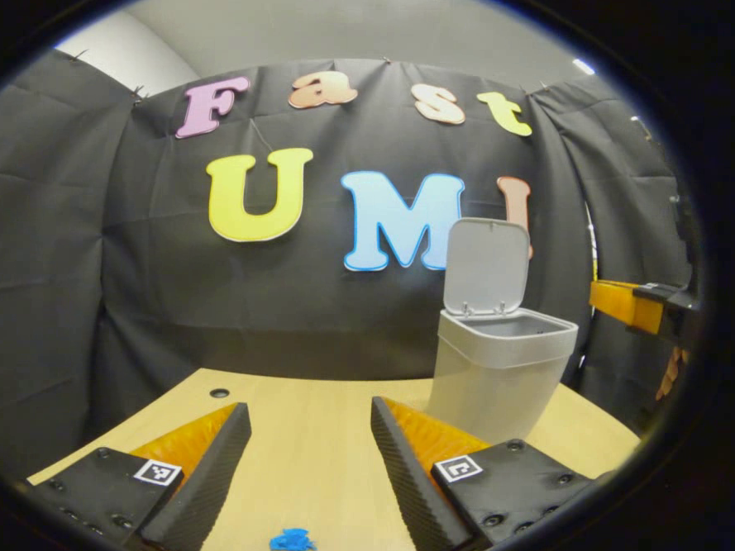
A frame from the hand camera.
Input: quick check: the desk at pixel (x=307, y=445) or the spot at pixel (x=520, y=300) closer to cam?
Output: desk at pixel (x=307, y=445)
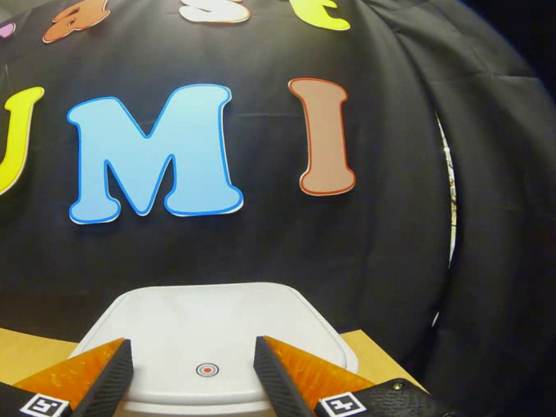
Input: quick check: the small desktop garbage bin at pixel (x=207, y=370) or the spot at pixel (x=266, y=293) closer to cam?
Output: small desktop garbage bin at pixel (x=207, y=370)
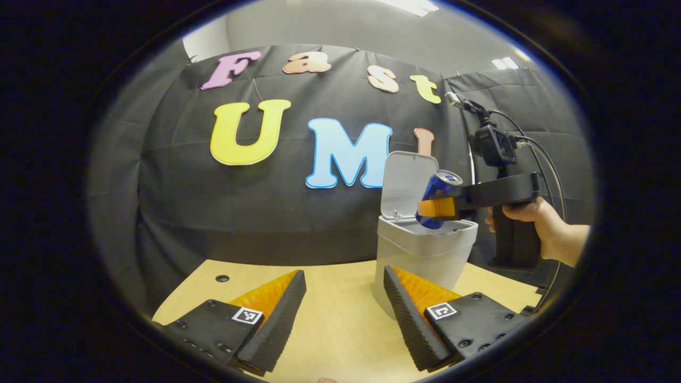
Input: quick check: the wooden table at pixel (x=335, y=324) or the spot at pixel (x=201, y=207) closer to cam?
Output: wooden table at pixel (x=335, y=324)
